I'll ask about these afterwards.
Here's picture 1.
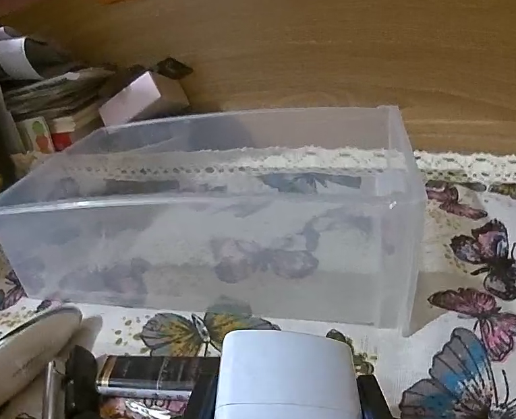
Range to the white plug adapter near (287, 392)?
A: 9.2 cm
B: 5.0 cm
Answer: A
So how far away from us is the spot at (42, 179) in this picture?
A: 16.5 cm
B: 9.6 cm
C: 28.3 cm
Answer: C
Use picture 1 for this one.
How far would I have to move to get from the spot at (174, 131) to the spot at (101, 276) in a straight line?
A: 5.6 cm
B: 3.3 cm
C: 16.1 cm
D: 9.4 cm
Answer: C
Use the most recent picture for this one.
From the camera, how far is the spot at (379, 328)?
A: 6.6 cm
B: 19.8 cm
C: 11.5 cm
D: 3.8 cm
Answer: B
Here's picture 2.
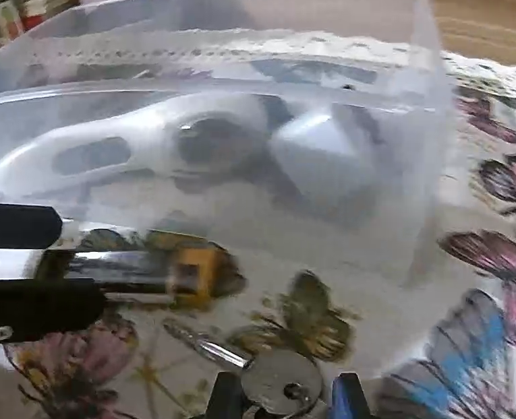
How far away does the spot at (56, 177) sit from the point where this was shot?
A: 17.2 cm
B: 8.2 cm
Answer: A
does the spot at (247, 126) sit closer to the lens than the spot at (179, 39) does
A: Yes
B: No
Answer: A
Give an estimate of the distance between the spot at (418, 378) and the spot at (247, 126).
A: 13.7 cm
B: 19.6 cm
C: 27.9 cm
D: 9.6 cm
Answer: D
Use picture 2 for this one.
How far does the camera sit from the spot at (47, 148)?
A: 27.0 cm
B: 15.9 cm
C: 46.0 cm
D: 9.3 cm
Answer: B
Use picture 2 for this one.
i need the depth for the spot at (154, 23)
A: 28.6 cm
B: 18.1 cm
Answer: A
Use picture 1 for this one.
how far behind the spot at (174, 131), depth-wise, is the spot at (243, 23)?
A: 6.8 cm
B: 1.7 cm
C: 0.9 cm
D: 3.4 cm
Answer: A
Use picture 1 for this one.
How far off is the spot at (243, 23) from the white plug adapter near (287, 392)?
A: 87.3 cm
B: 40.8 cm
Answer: B
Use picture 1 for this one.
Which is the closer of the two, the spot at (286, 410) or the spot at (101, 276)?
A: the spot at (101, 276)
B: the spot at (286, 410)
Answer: B
